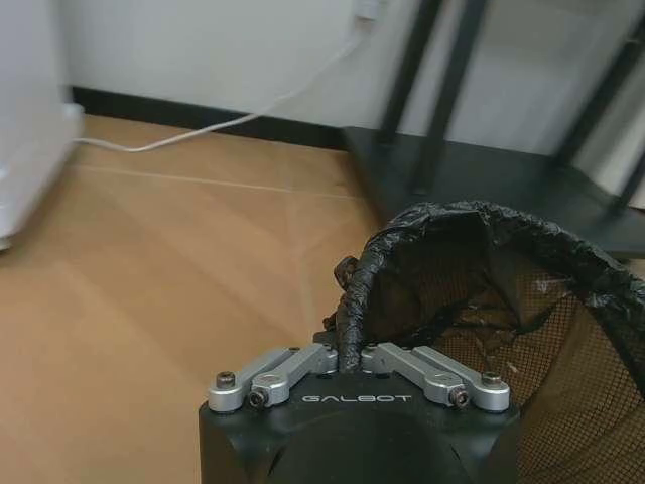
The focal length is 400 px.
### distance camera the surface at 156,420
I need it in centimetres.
Around 41.5 cm

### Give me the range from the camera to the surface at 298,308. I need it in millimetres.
Around 582 mm

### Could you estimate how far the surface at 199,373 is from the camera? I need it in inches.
Around 18.4 in

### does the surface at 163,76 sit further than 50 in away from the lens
Nope

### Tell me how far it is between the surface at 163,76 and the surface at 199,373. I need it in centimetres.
Around 69.1 cm

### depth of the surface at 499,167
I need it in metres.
Around 0.969 m

